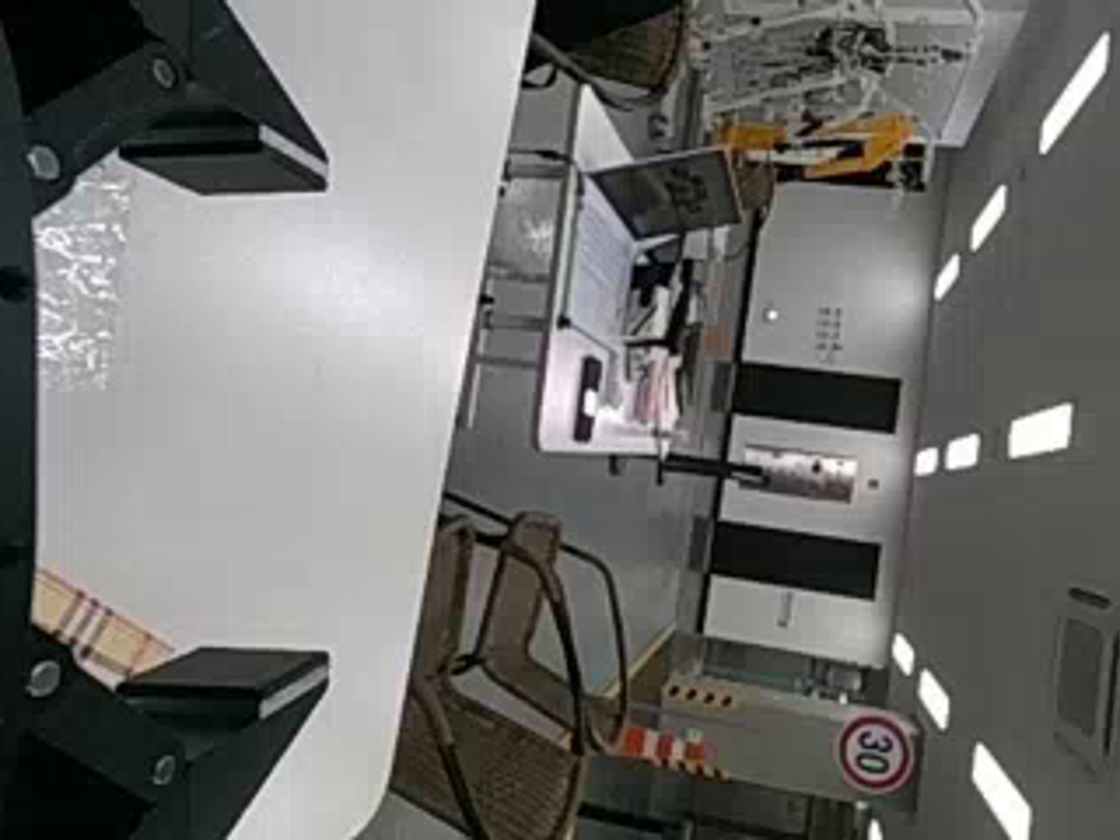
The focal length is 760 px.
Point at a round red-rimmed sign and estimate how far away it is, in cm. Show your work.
Position in the image: (876, 743)
Edge pixels: (876, 715), (876, 792)
Span in the image = 792 - 715 = 77 px
Actual span ~ 44.3 cm
Depth = focal length * actual span / span in the image = 760 * 44.3 / 77 = 437.2 cm
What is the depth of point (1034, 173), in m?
6.01
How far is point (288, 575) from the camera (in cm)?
46.4
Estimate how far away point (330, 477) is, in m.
0.49
